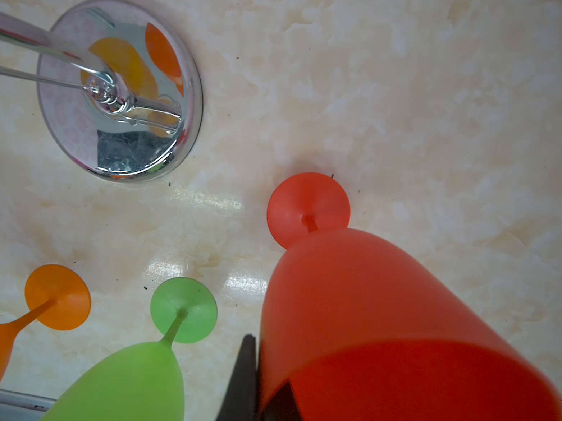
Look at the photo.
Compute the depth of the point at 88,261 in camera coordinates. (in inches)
9.6
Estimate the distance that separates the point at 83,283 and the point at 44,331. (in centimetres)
8.1
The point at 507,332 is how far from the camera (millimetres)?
290
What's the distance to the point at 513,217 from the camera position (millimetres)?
265
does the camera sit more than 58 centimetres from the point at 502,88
No
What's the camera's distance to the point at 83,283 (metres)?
0.246
